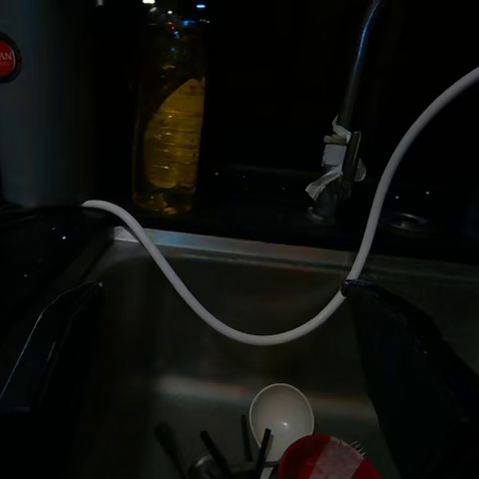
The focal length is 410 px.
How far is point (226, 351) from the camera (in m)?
0.50
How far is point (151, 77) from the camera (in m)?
0.48
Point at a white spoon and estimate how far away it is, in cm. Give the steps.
Pixel: (282, 409)
Edge pixels: (253, 434), (308, 402)
Size in pixels = √((308 − 253)² + (434 − 402)²) = 64 px
True size ≈ 7.5 cm
Depth = focal length × true size ÷ size in pixels = 410 × 7.5 ÷ 64 = 48.0 cm
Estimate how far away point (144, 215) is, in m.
0.51
